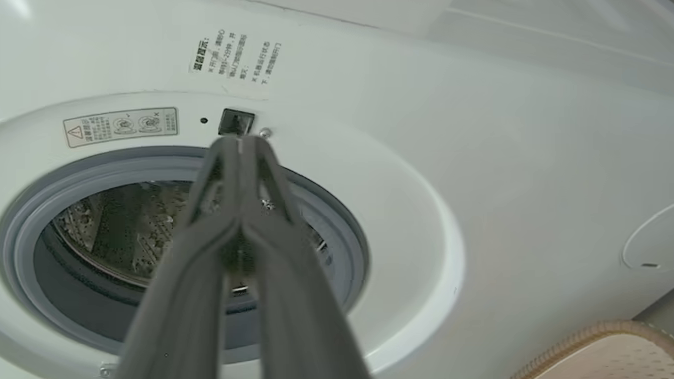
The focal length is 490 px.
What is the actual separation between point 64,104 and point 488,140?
283mm

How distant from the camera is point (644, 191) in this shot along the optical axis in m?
0.42

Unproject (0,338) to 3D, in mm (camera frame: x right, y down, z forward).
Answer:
(-362, 167, 495)

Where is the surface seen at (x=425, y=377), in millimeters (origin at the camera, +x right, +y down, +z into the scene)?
(96, 212, 622)

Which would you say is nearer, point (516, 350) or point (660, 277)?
point (660, 277)

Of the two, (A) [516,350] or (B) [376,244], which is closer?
(B) [376,244]

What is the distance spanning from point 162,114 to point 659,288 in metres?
0.49

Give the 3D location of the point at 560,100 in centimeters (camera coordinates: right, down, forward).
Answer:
(13.9, -5.8, 33.7)

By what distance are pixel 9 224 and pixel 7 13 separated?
213 mm

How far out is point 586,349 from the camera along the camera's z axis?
490 millimetres

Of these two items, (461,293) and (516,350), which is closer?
(461,293)

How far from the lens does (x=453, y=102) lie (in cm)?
32.3

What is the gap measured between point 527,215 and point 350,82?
0.655 ft

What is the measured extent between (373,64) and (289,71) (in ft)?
0.16

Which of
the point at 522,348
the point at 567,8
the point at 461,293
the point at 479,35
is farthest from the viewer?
the point at 522,348

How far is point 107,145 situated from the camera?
32.7 centimetres

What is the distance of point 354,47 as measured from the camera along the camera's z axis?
0.28 meters

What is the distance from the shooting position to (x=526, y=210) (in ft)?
1.36

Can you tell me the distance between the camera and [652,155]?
392 millimetres

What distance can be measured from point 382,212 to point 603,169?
0.520ft

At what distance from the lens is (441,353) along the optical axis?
1.898ft

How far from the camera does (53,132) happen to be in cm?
30.9

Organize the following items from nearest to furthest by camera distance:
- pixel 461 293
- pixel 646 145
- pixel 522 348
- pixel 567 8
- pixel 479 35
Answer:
pixel 479 35, pixel 646 145, pixel 567 8, pixel 461 293, pixel 522 348
